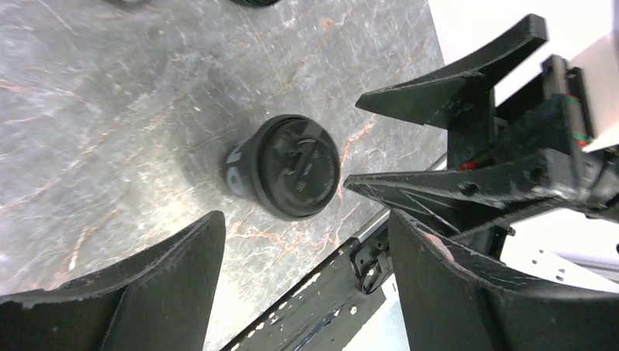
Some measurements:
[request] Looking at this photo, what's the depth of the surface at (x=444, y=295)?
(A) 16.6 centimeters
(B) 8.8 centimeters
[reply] B
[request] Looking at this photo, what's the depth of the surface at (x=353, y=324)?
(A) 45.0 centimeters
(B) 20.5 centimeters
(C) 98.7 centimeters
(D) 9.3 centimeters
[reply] A
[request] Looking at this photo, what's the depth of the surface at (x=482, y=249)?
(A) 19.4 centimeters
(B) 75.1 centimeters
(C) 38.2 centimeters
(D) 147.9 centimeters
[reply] C
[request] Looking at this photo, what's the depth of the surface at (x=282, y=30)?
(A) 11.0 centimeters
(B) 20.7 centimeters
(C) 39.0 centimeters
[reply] C
